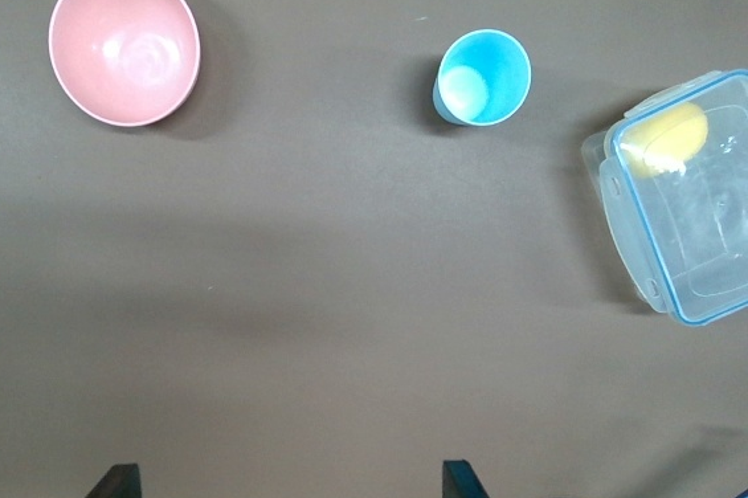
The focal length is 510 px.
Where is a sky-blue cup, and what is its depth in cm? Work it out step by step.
Pixel: (481, 86)
Edges: (481, 31), (481, 125)
Size in the image = 125 - 31 = 94 px
Actual size ~ 8.3 cm
Distance = focal length * actual size / size in the image = 510 * 8.3 / 94 = 45.0 cm
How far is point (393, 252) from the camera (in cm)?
53.1
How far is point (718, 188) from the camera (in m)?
0.458
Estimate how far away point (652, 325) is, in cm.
54.2
